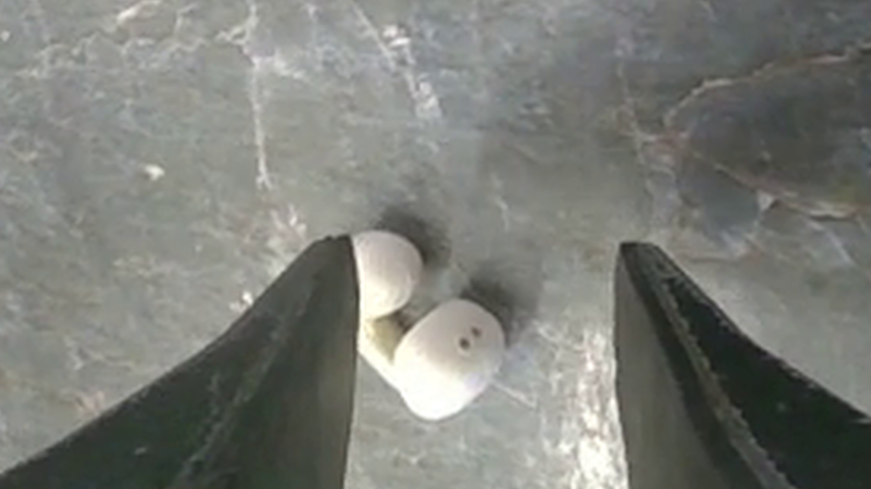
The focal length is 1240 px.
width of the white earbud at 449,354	1.8 cm.
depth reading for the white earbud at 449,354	17.1 cm.
